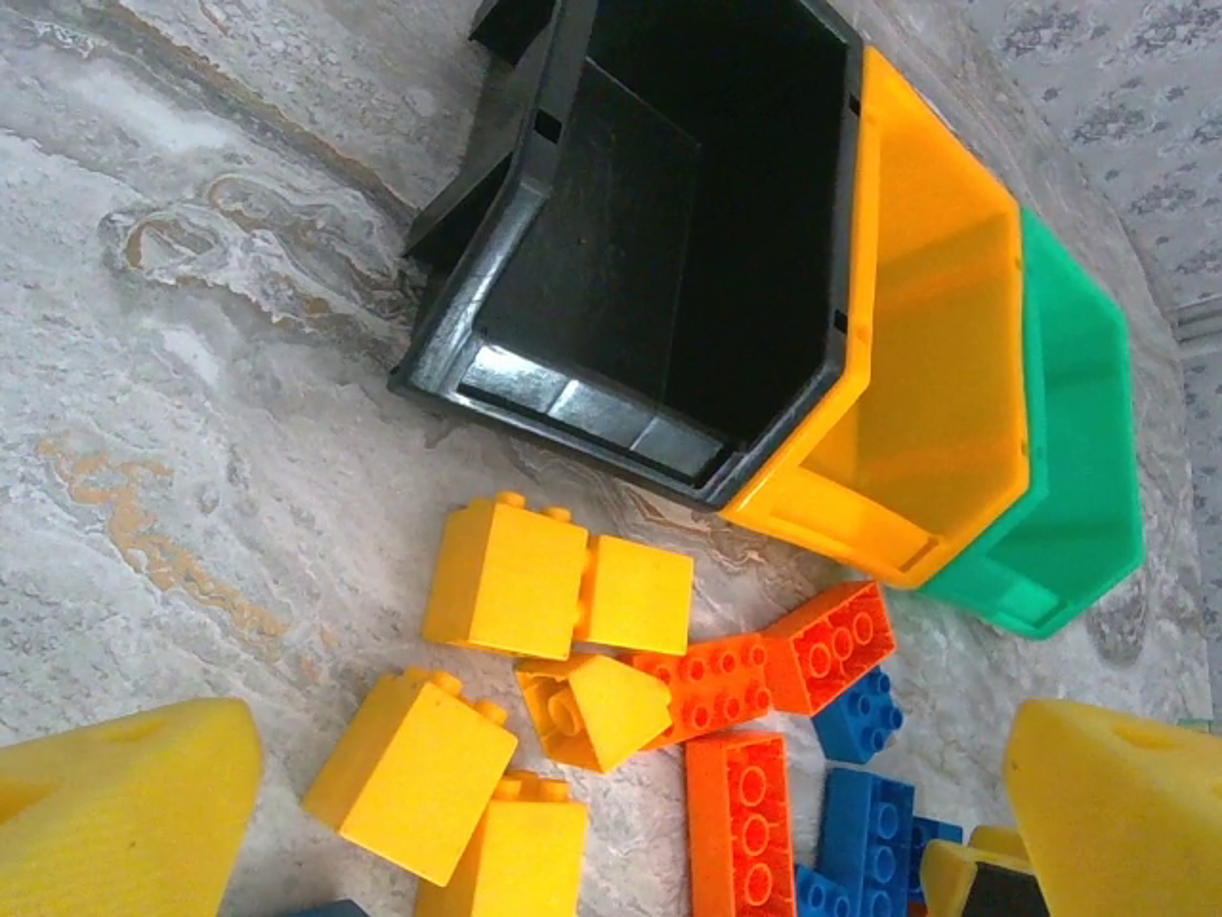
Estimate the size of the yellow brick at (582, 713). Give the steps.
True size ≈ 4.2 cm
Edges: (535, 722), (669, 699)
Size in pixels = √((669 - 535)² + (722 - 699)²) = 136 px
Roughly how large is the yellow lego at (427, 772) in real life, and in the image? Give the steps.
True size ≈ 4.1 cm
Edges: (348, 730), (486, 803)
Size in pixels = √((486 - 348)² + (803 - 730)²) = 156 px
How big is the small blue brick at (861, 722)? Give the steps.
True size ≈ 3.6 cm
Edges: (825, 752), (890, 699)
Size in pixels = √((890 - 825)² + (752 - 699)²) = 84 px
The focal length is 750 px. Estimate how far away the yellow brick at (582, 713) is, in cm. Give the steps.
Depth = focal length · true size / size in pixels = 750 · 4.2 / 136 = 23.2 cm
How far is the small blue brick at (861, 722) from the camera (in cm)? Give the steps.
Depth = focal length · true size / size in pixels = 750 · 3.6 / 84 = 32.1 cm
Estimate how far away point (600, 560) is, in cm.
22.4
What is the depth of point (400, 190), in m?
0.238
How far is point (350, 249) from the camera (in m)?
0.224
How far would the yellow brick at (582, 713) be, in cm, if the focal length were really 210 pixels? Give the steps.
Depth = focal length · true size / size in pixels = 210 · 4.2 / 136 = 6.5 cm
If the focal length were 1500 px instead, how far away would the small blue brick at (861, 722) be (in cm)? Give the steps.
Depth = focal length · true size / size in pixels = 1500 · 3.6 / 84 = 64.3 cm
